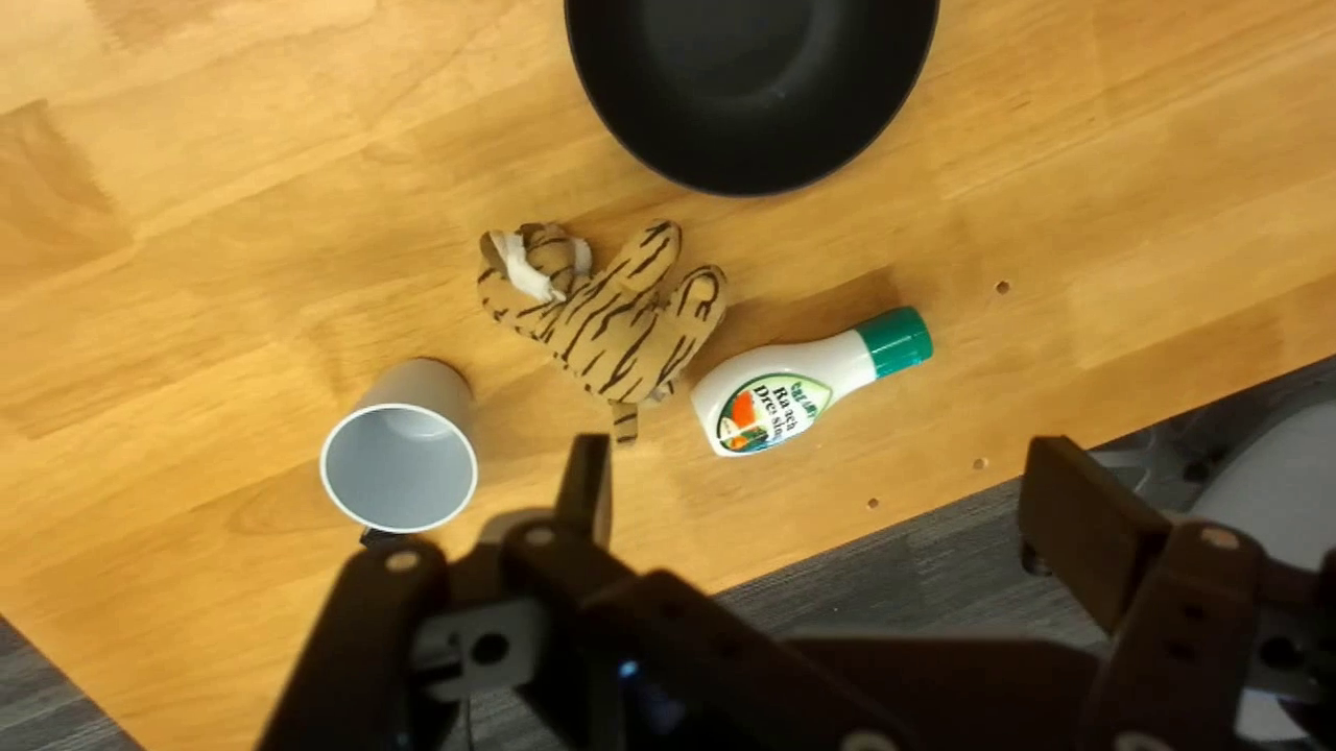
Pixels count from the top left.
[request] Looking at the gripper camera image, is the green cap seen at (898, 340) narrower than 2.6 cm? Answer in JSON.
[reply] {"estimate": false}
[request] Is the tiger toy seen at (623, 335) on the right-hand or left-hand side of the green cap seen at (898, 340) in this picture? Answer in JSON.
[reply] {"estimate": "left"}
[request] On the screen, which way vertically is the round matte-black bowl seen at (748, 90) from the green cap seen at (898, 340)? Up or down? Answer in JSON.
[reply] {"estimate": "up"}
[request] To bring the round matte-black bowl seen at (748, 90) over to the tiger toy seen at (623, 335), does the robot need to move it down or up in the image? Answer in JSON.
[reply] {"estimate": "down"}
